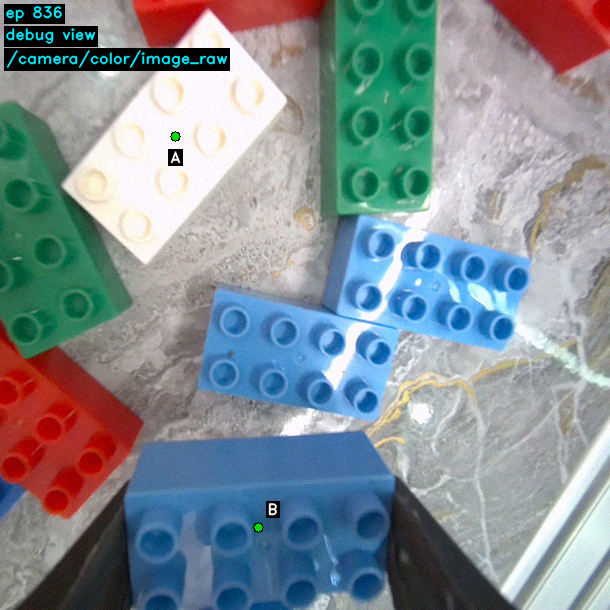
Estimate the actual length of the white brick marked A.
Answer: 2.5 in
